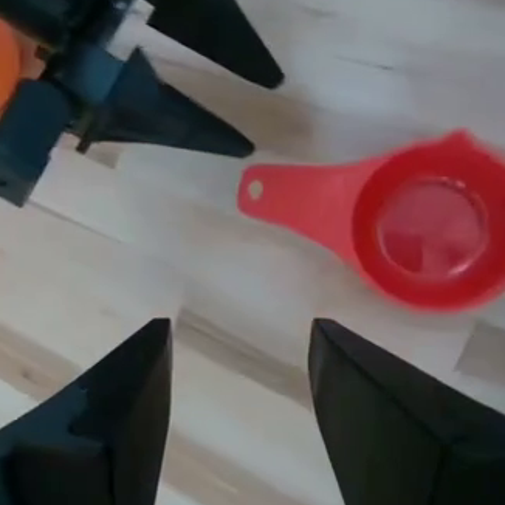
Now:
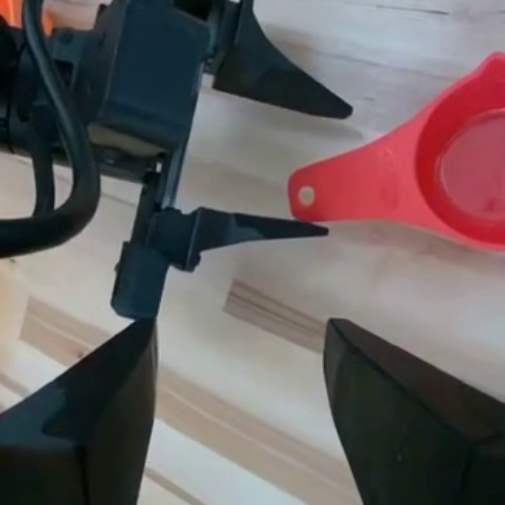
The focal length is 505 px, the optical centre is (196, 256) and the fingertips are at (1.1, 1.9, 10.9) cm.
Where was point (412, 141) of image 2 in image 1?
[359, 182]
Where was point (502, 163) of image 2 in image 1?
[434, 227]
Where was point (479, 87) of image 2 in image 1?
[430, 154]
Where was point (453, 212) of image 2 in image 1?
[384, 264]
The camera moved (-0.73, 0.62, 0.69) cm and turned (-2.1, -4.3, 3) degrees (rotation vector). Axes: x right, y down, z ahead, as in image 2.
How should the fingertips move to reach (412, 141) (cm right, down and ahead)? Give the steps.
In image 1: (359, 182)
Lens distortion: too large to triangulate
Depth ≈ 21.9 cm
Right of the camera = (x - centre x) * depth / focal length = (412 - 196) * 21.9 / 505 = 9.4 cm
Down from the camera = (y - centre y) * depth / focal length = (141 - 256) * 21.9 / 505 = -5.0 cm
Offset = (right, down, depth) - fingertips = (9.4, -5.0, 21.9) - (1.1, 1.9, 10.9) = (8.3, -6.9, 11.0) cm
Between the fingers? no
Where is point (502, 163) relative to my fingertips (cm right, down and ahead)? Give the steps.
In image 1: (434, 227)
Lens distortion: too large to triangulate
Depth ≈ 24.3 cm
Right of the camera ≈ 14.9 cm
Down from the camera ≈ -4.6 cm
Offset = (right, down, depth) - fingertips = (14.9, -4.6, 24.3) - (1.1, 1.9, 10.9) = (13.8, -6.5, 13.4) cm
Between the fingers? no
